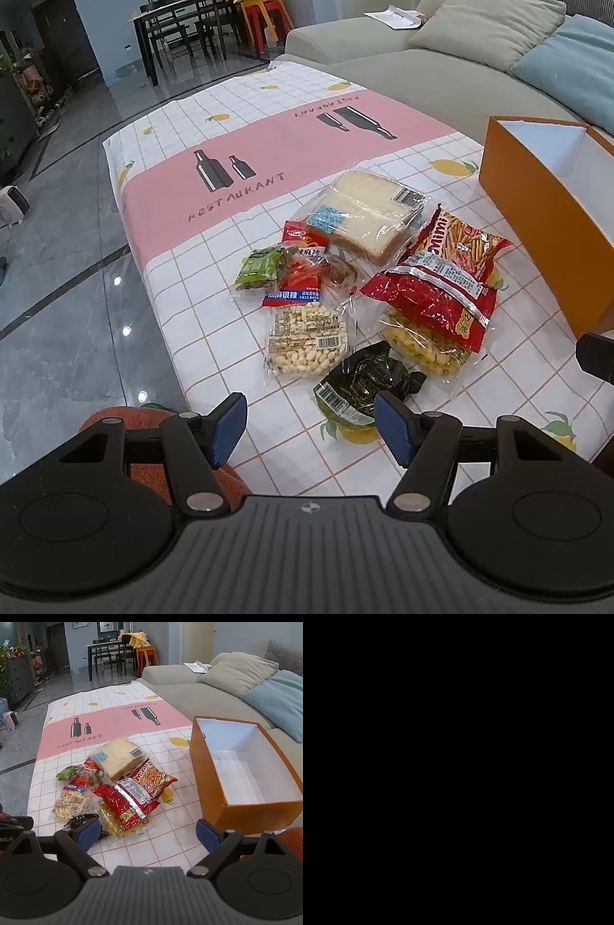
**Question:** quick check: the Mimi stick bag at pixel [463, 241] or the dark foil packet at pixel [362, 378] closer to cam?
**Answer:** The dark foil packet.

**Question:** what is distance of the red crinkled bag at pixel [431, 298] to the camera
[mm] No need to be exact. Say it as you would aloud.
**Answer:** Three hundred eight millimetres.

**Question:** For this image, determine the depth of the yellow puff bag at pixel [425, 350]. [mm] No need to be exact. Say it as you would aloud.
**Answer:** Three hundred eight millimetres.

